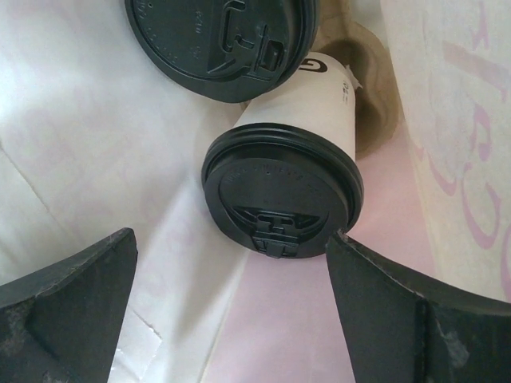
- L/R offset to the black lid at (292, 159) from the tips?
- right by 3.0 centimetres
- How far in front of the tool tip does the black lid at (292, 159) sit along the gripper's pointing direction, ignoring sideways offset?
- roughly 4.1 centimetres
